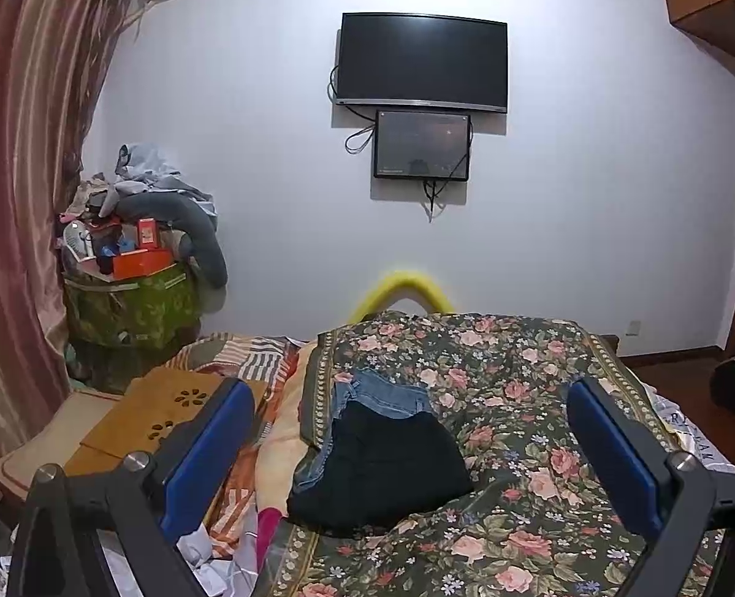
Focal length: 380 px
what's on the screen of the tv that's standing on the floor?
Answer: the tv is on the wall, and its screen is dark
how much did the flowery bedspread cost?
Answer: can't tell from the photo
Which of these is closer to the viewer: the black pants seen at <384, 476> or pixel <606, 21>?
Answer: The black pants seen at <384, 476> is closer to the camera.
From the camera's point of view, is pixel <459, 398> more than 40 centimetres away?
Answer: yes
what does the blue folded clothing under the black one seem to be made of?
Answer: denim, by the look of it
